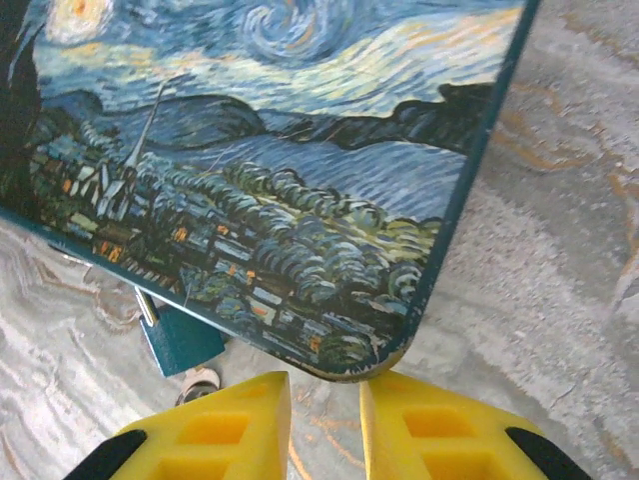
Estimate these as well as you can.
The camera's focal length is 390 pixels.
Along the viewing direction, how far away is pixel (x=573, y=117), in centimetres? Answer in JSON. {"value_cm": 14.1}
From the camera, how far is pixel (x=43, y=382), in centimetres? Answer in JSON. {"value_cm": 17.5}
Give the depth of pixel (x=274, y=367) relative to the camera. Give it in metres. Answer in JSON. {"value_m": 0.151}
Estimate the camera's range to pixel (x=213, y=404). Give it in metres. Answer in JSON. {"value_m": 0.074}
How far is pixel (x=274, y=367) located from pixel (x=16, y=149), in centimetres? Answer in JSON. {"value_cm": 10.8}
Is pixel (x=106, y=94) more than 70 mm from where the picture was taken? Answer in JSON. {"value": true}
